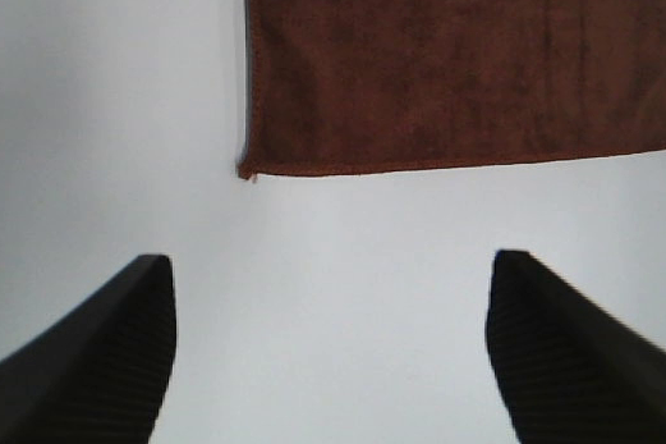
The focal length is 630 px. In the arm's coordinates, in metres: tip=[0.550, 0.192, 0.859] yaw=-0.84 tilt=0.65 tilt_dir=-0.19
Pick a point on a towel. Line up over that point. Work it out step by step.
Towel: at (460, 7)
Where the gripper would land: (139, 220)
Offset right in the picture ≈ 0.162 m
Offset up in the picture ≈ 0.099 m
Picture right, in the arm's axes = (cos(yaw), sin(yaw)) = (cos(-0.84), sin(-0.84)) = (0.667, -0.745)
Picture up, in the arm's axes = (-sin(yaw), cos(yaw)) = (0.745, 0.667)
Move = offset right * picture right + offset up * picture up = 0.162 * (0.667, -0.745) + 0.099 * (0.745, 0.667) = (0.182, -0.055) m
New position = tip + move = (0.550, 0.192) + (0.182, -0.055) = (0.732, 0.137) m
Length of the move = sqrt(0.182^2 + (-0.055)^2) = 0.190 m
Lined up before moving (within 0.02 m)? 0.190 >= 0.02, so no
